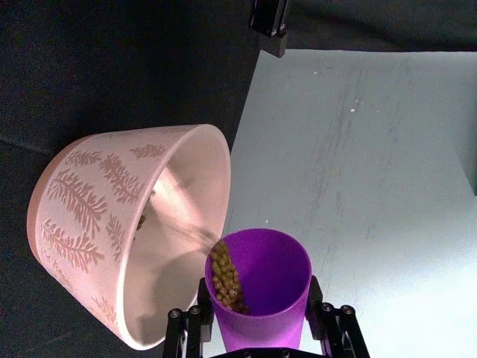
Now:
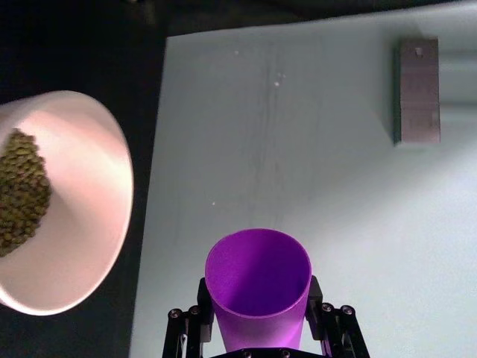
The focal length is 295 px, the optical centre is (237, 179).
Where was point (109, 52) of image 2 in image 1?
[212, 69]
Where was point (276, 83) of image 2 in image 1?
[352, 110]
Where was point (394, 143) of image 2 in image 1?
[475, 192]
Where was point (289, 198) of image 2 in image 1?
[346, 231]
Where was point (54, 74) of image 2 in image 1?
[168, 90]
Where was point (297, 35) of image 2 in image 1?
[381, 63]
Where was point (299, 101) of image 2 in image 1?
[374, 131]
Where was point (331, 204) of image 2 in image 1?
[391, 246]
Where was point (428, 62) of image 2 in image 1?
out of view
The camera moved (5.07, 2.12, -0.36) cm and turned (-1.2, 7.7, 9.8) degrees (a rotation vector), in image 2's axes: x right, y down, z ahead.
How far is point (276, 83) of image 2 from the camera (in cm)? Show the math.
Match in image 1: (352, 110)
Lens distortion: small
Corrected for the turn = (352, 110) rotated by (1.2, -7.7, -9.8) degrees = (296, 92)
Shift in x = 296 - 276 = 20 px
Pixels from centre = 296 - 237 = 59 px
Depth = (focal length * move right - pixels from centre * move ahead) / shift = (295 * 5.07 - 59 * (-0.36)) / 20 = (1495.65 - (-21.24)) / 20 = 1516.89 / 20 = 75.8 cm
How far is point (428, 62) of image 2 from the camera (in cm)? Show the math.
Match in image 1: out of view, so can't triangulate
Estimated depth ~ 69.7 cm
